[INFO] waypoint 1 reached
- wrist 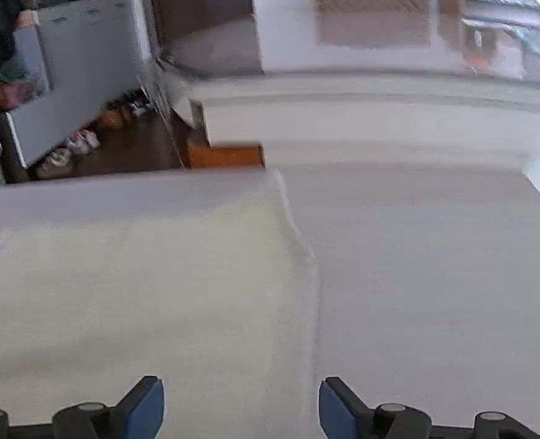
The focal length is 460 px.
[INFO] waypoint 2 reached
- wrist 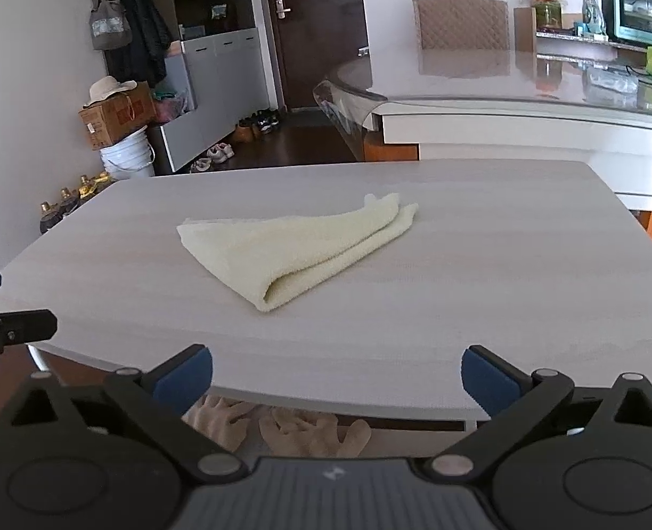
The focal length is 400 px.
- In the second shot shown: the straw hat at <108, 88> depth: 70.9 in
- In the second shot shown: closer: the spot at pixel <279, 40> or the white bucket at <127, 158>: The white bucket at <127, 158>
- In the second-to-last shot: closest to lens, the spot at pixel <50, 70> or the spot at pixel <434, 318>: The spot at pixel <434, 318>
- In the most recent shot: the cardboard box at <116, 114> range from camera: 70.6 in
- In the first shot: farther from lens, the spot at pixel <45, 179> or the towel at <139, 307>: The spot at pixel <45, 179>
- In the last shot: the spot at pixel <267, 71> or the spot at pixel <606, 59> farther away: The spot at pixel <267, 71>
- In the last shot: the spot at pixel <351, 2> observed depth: 110.5 in
